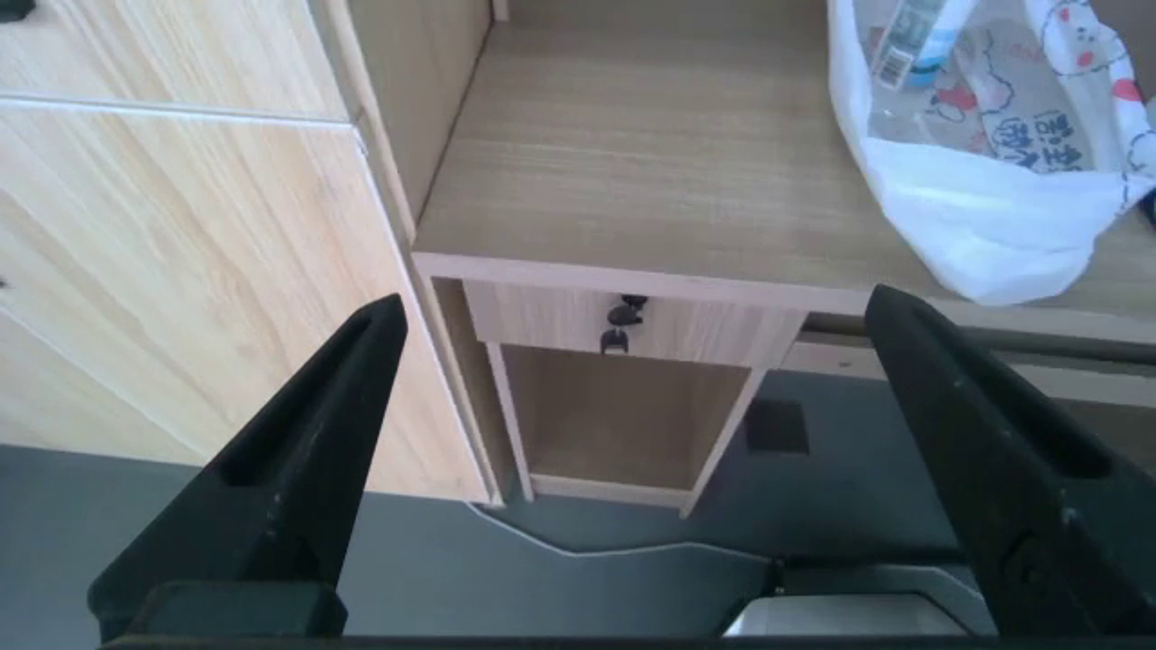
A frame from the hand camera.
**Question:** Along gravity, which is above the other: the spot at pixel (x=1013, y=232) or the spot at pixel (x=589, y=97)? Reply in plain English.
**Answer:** The spot at pixel (x=1013, y=232) is higher.

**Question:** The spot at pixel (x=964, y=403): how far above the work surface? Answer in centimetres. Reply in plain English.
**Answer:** It's 26.0 cm up.

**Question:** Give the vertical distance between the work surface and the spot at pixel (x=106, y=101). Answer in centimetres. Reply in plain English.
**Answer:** Its height is 11.1 cm.

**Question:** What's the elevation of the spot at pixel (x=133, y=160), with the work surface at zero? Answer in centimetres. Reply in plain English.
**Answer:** It's 6.4 cm up.

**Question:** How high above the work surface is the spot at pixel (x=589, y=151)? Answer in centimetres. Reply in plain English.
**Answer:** Its height is 0.0 cm.

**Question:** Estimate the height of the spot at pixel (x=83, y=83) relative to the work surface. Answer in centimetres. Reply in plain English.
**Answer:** It's 12.2 cm up.

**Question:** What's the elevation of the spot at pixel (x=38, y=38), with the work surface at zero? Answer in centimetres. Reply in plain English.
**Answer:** Its height is 14.9 cm.

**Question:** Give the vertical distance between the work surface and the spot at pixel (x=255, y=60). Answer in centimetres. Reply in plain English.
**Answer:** Its height is 14.8 cm.

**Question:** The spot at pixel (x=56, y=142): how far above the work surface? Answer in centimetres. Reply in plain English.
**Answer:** Its height is 7.2 cm.

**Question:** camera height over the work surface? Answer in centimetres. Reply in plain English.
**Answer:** It's 34.5 cm up.

